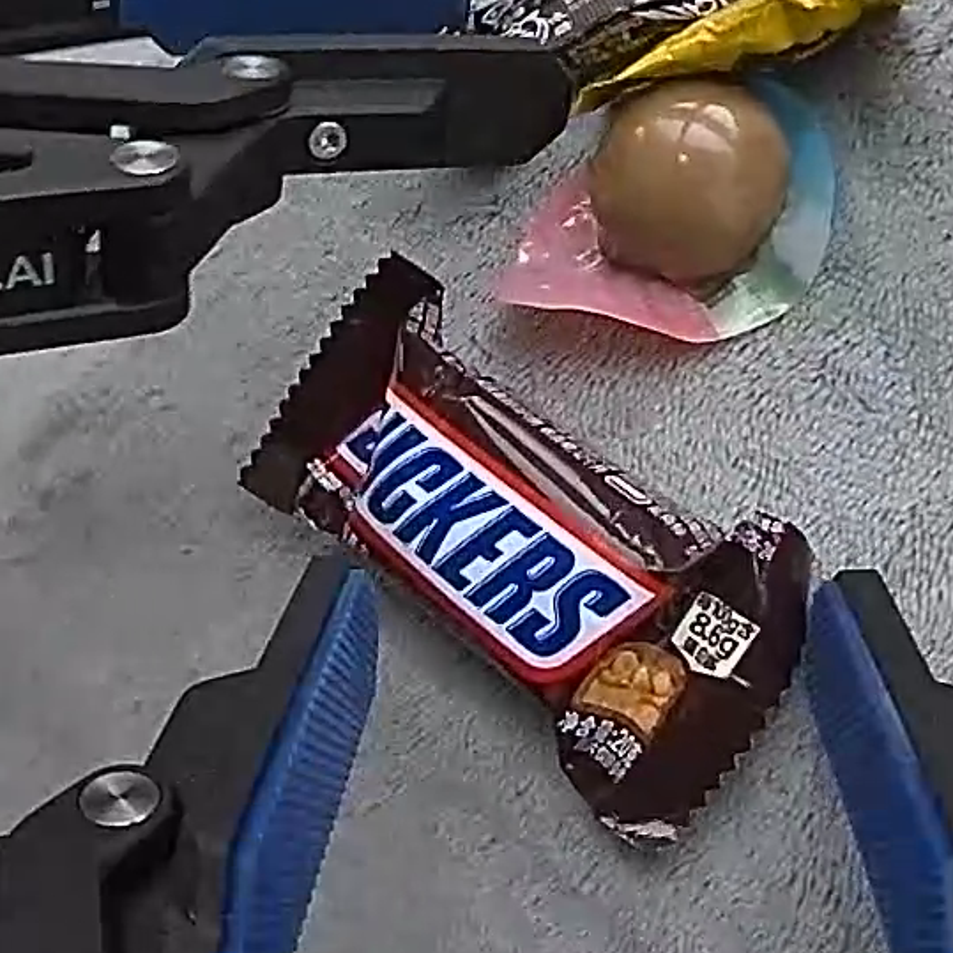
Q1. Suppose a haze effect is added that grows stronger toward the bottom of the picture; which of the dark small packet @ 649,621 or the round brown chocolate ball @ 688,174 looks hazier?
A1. the dark small packet

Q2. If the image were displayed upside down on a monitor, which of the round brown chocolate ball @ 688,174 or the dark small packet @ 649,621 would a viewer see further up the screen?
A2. the dark small packet

